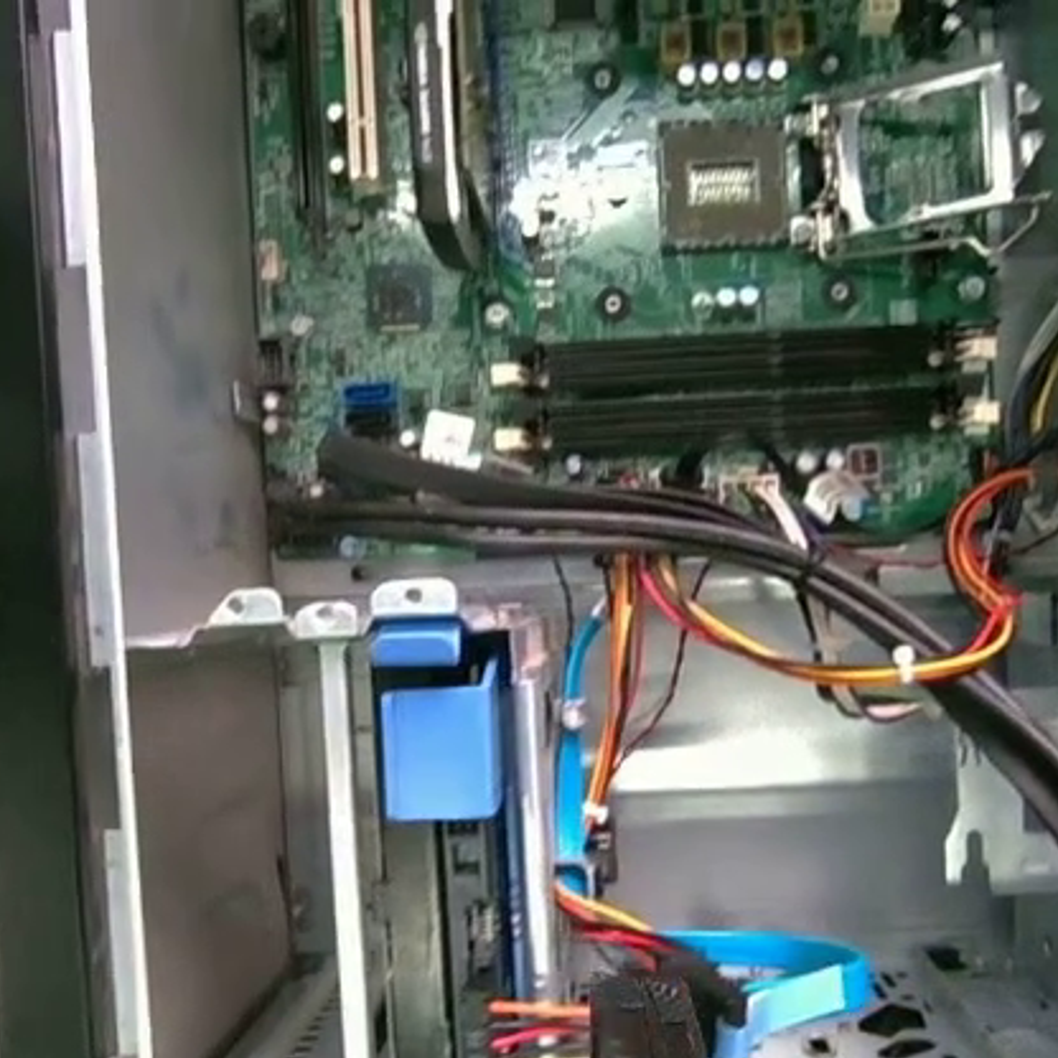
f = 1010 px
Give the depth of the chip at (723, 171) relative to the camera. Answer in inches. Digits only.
13.0
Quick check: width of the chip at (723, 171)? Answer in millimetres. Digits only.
41
